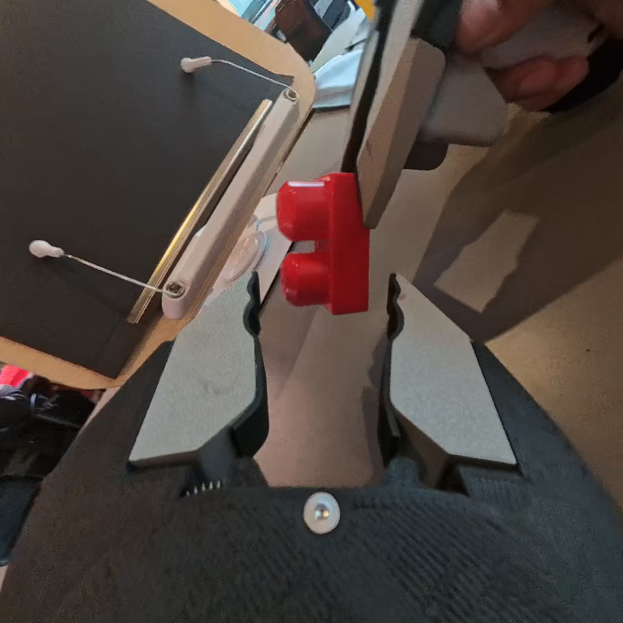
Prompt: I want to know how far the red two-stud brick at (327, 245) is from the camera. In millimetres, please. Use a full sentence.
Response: The red two-stud brick at (327, 245) lies at roughly 137 mm from the camera.

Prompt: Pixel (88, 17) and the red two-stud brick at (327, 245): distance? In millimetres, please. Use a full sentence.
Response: The segment joining pixel (88, 17) and the red two-stud brick at (327, 245) has a length of 299 mm.

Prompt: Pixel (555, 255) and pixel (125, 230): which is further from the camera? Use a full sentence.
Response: Of pixel (555, 255) and pixel (125, 230), the camera is farther from pixel (125, 230).

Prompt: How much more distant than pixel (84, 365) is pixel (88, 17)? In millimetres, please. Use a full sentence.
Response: The range offset of pixel (88, 17) beyond pixel (84, 365) is 48 mm.

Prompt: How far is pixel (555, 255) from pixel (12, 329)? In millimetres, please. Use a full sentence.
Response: Pixel (12, 329) lies at a distance from pixel (555, 255) of about 303 mm.

